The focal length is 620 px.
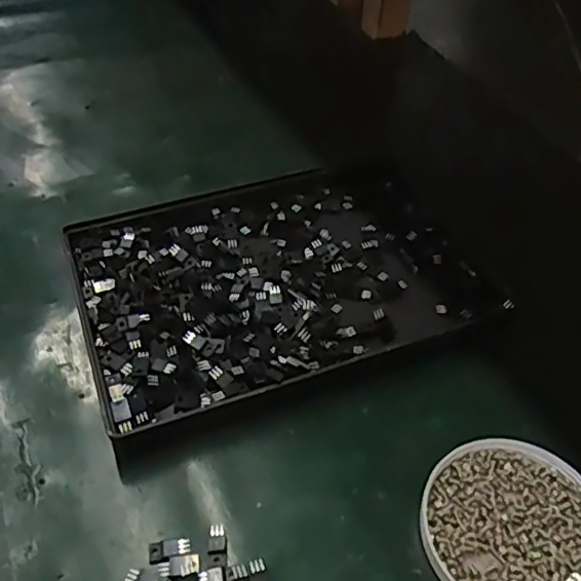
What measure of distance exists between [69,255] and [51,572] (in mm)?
221

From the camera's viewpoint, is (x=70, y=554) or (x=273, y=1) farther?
(x=273, y=1)

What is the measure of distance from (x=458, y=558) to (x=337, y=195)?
11.84 inches

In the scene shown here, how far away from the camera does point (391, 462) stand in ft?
1.229

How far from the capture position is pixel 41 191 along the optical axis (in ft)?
1.791

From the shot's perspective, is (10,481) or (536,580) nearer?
(536,580)

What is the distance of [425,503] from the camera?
1.126 ft

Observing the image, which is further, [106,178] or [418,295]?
[106,178]

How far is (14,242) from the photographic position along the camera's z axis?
0.500 meters

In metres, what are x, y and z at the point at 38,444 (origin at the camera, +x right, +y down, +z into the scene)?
(-0.154, 0.094, 0.378)

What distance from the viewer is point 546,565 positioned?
1.066 feet

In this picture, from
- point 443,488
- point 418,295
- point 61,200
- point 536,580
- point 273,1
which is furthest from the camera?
point 273,1

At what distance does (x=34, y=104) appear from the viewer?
2.066 feet

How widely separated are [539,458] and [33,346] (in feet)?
1.089

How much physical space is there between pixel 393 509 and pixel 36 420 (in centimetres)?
22.5

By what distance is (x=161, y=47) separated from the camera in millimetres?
768

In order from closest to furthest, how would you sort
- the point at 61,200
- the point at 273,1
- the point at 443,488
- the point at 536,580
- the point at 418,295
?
the point at 536,580
the point at 443,488
the point at 418,295
the point at 61,200
the point at 273,1

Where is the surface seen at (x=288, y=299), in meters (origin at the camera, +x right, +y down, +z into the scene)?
(-0.001, 0.006, 0.449)

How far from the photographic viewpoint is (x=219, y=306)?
431 millimetres

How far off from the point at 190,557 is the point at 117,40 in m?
0.637

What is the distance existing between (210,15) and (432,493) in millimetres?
682

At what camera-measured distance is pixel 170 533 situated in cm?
34.2

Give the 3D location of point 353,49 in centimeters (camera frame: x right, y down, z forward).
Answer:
(7.5, -28.5, 73.9)
